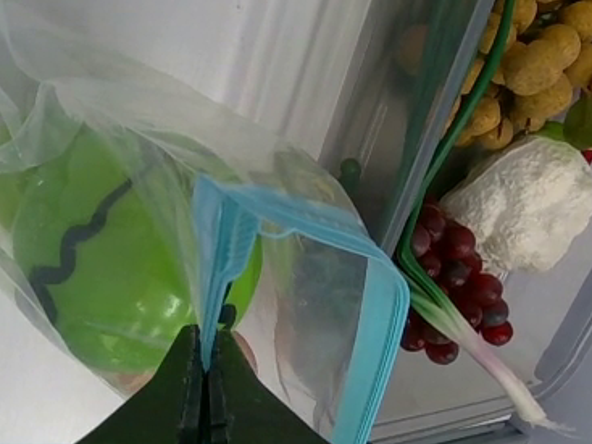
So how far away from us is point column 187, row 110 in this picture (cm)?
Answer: Around 30.8cm.
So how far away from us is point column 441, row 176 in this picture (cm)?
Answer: Around 45.4cm.
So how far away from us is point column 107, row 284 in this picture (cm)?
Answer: Around 18.1cm.
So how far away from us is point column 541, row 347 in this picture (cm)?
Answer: Around 71.6cm.
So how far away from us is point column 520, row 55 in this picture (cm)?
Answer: Around 33.7cm.
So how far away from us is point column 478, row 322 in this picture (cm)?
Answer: Around 40.8cm.
